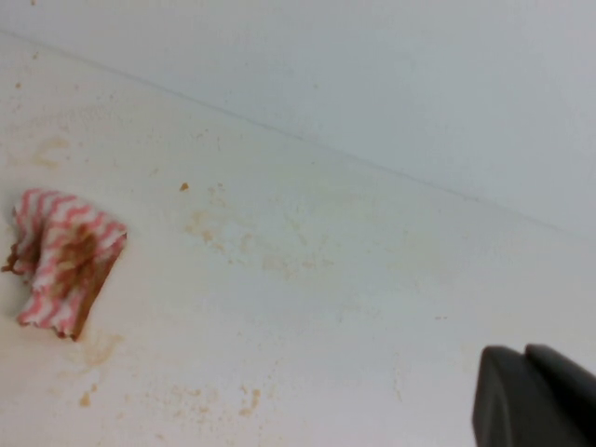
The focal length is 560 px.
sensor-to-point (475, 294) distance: 46.2cm.
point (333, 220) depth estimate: 48.2cm.
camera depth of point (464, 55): 43.4cm.
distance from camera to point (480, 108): 46.1cm.
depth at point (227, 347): 38.6cm.
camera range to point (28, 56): 53.1cm.
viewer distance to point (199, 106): 53.8cm.
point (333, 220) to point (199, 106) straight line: 17.4cm.
